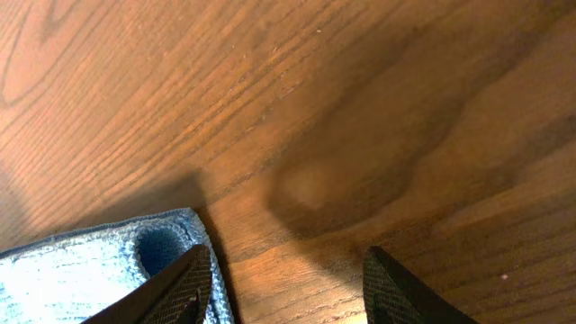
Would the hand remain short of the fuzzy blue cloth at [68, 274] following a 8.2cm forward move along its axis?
no

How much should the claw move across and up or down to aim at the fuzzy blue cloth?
left by 13.0cm / down by 6.3cm

